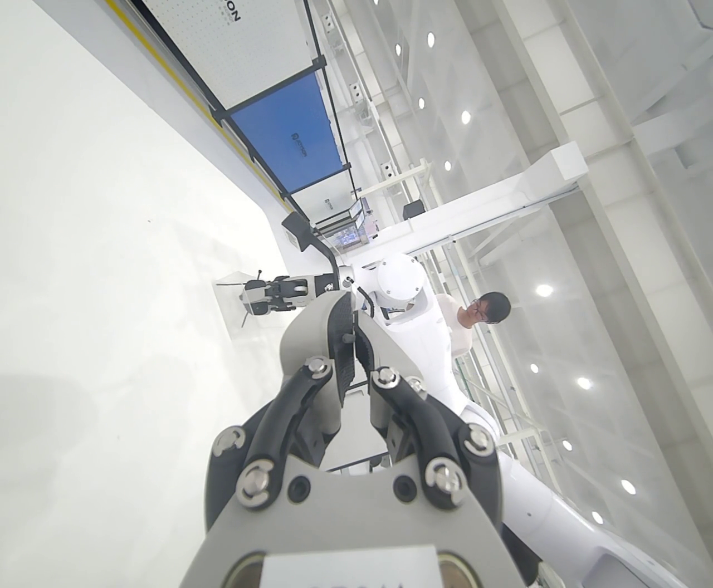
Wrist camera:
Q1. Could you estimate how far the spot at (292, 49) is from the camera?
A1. 63 inches.

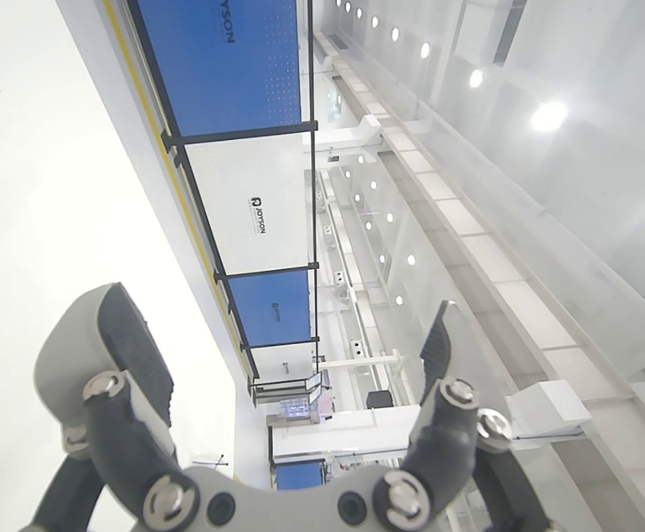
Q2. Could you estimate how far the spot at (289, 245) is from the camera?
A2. 97 inches.

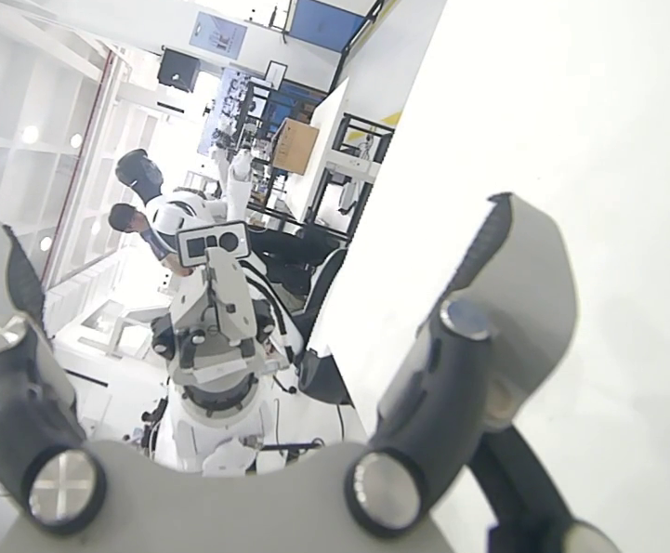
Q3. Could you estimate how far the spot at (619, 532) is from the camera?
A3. 9 inches.

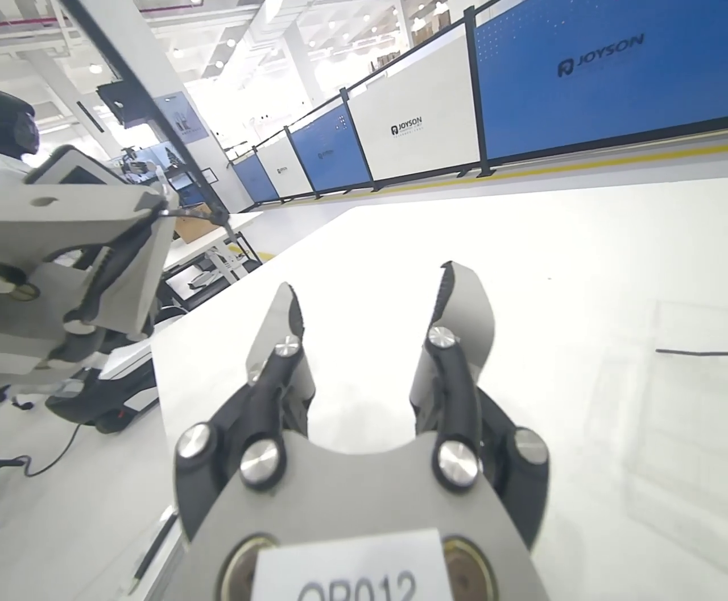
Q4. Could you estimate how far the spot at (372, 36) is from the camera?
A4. 192 inches.

